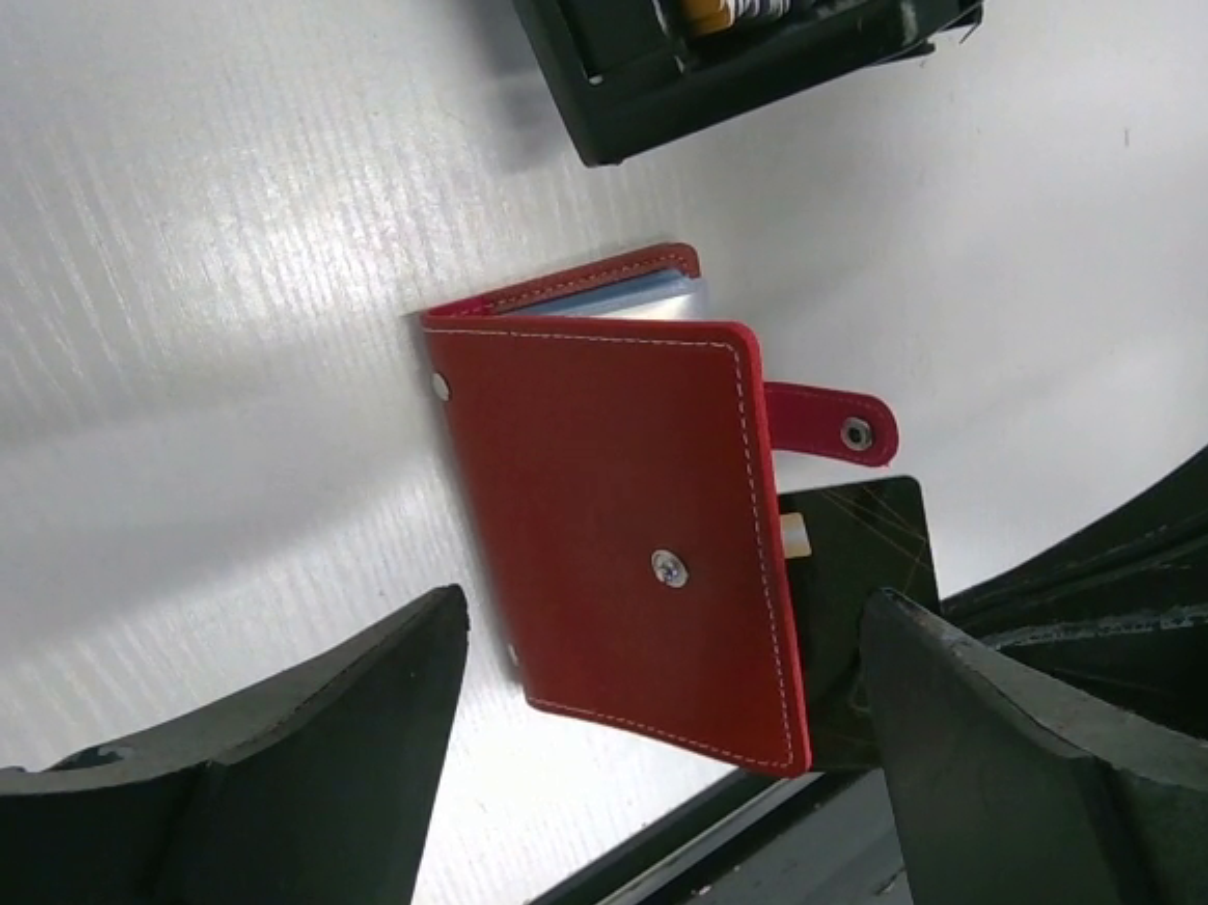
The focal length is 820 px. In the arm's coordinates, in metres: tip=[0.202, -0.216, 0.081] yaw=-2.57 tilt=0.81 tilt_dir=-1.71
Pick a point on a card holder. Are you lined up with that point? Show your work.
Card holder: at (621, 540)
Where the gripper would land if it went straight down: (539, 547)
Gap right in the image ≈ 0.009 m
Gap up in the image ≈ 0.005 m
Image right, in the arm's axes = (cos(yaw), sin(yaw)) = (cos(-2.57), sin(-2.57)) = (-0.841, -0.541)
Image up, in the arm's axes = (-sin(yaw), cos(yaw)) = (0.541, -0.841)
Move = gap right × image right + gap up × image up = 0.009 × (-0.841, -0.541) + 0.005 × (0.541, -0.841) = (-0.005, -0.009) m
Target = tip + move = (0.202, -0.216) + (-0.005, -0.009) = (0.197, -0.225) m
Length of the move = √((-0.005)² + (-0.009)²) = 0.010 m
Lined up (within 0.02 m)? 0.010 < 0.02, so yes
